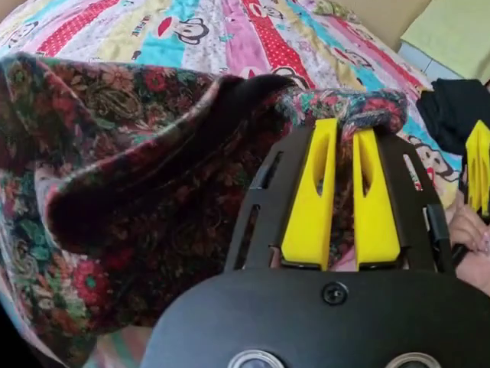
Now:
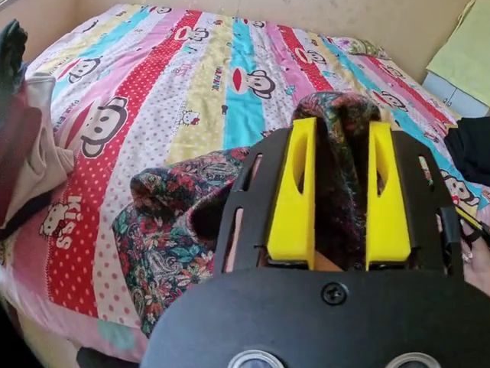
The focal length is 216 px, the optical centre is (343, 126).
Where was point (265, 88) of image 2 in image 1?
[195, 34]
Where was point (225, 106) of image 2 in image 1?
[138, 52]
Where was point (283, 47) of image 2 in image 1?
[237, 1]
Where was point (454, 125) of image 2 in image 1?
[428, 88]
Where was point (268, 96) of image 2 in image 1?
[196, 41]
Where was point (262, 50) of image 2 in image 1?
[209, 2]
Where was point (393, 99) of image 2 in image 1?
[358, 57]
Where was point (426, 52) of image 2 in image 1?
[401, 21]
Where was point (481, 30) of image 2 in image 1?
[461, 1]
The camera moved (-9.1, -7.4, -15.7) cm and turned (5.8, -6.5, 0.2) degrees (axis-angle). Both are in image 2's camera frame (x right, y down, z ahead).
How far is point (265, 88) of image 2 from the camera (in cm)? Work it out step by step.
In image 1: (195, 34)
Lens distortion: too large to triangulate
Depth ≈ 74.1 cm
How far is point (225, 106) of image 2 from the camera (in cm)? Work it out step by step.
In image 1: (138, 52)
Lens distortion: too large to triangulate
Depth ≈ 57.2 cm
